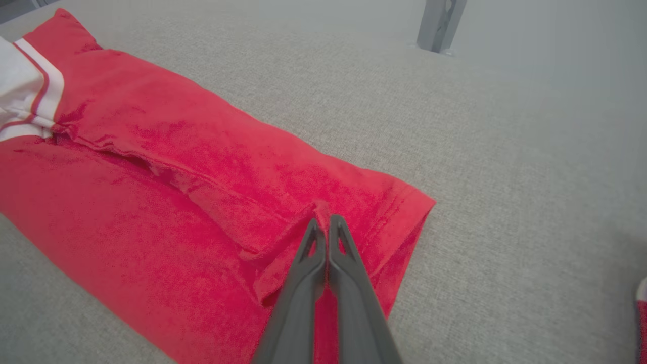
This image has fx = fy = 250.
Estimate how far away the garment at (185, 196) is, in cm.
15.7
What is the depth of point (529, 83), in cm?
24.1
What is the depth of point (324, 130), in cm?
19.7
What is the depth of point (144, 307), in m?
0.129
